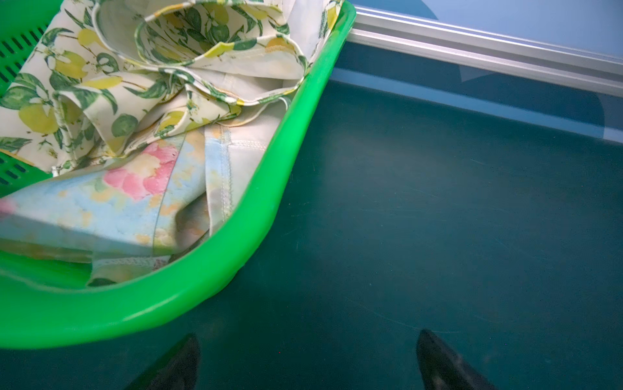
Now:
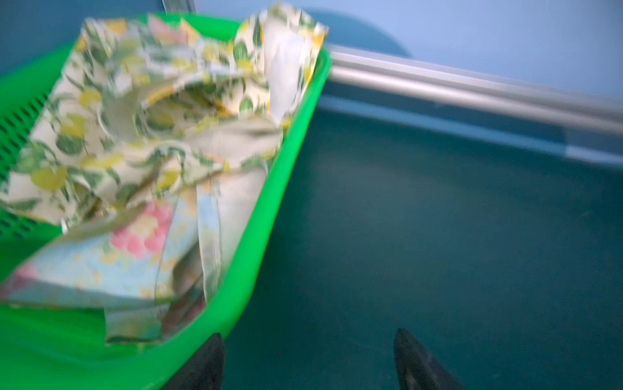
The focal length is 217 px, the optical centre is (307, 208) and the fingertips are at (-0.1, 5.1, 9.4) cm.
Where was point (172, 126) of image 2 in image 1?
[179, 62]
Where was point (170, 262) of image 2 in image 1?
[172, 207]
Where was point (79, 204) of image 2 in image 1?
[71, 142]
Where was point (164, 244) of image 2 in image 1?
[166, 186]
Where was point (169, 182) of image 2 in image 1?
[175, 121]
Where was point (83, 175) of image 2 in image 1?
[73, 91]
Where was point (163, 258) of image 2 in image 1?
[164, 202]
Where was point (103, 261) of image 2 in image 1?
[94, 199]
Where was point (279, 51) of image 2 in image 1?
out of view
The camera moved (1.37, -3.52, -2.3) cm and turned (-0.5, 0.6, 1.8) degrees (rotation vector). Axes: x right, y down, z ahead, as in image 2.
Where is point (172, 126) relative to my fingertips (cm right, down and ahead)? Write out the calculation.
In image 1: (179, 62)
Lens distortion: small
With the camera's turn undone = (179, 62) rotated by (0.5, -0.6, -1.8) degrees = (171, 62)
Shift in y = 62 - 126 = -64 px
Pixels from centre = 62 - 208 = -146 px
Depth = (focal length * move down - pixels from centre * move ahead) / shift = (217 * (-3.52) - (-146) * (-2.3)) / (-64) = (-763.84 - 335.8) / (-64) = -1099.64 / (-64) = 17.2 cm
Right of the camera: about -10.7 cm
Down from the camera: about -6.1 cm
From the fingertips = (right, down, depth) - fingertips = (-10.7, -6.1, 17.2) - (-0.1, 5.1, 9.4) = (-10.6, -11.2, 7.8) cm
Between the fingers? no
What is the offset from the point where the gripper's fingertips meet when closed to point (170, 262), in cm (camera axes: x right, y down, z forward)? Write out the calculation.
In image 1: (172, 207)
Lens distortion: small, but non-square pixels can throw off triangulation
Estimated depth: about 15.5 cm
Right of the camera: about -9.8 cm
Down from the camera: about 3.5 cm
From the fingertips = (right, down, depth) - fingertips = (-9.8, 3.5, 15.5) - (-0.1, 5.1, 9.4) = (-9.7, -1.6, 6.1) cm
Between the fingers? no
